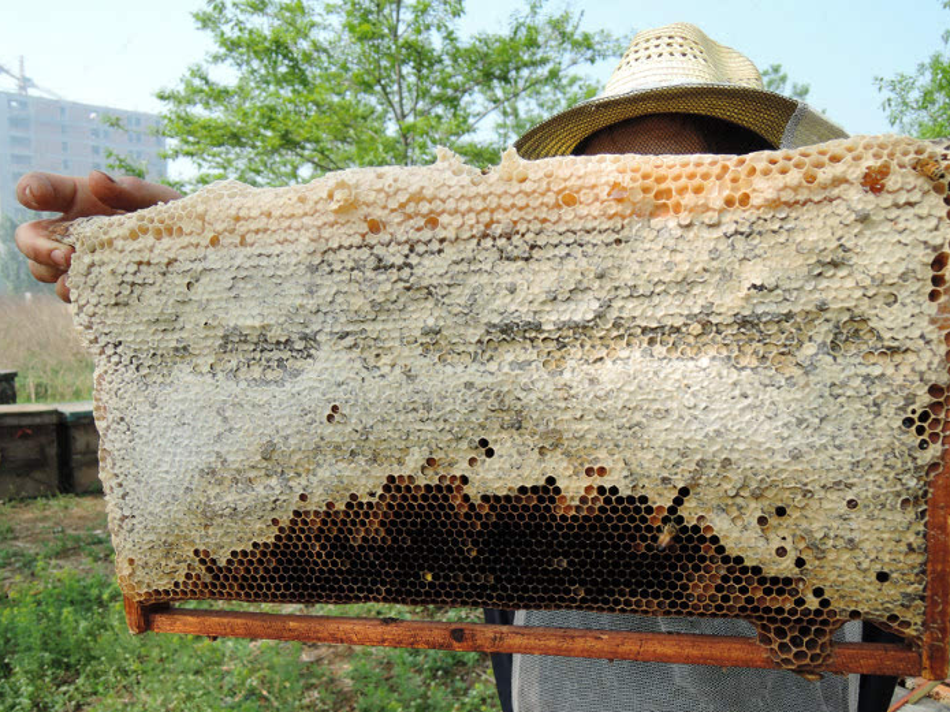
shallower of the straw hat located at (682, 89) and pixel (673, 339):
pixel (673, 339)
depth of pixel (420, 356) (cm):
61.7
which farther pixel (686, 223) vs the mesh veil located at (688, 699):
mesh veil located at (688, 699)
measured distance the mesh veil located at (688, 699) to pixel (673, 339) (cm):
37.7
proximity winner pixel (259, 499) vs the hat brim located at (673, 101):
pixel (259, 499)
distance between the hat brim located at (673, 101) and the straw hat located at (682, 89) (cm):
3.7
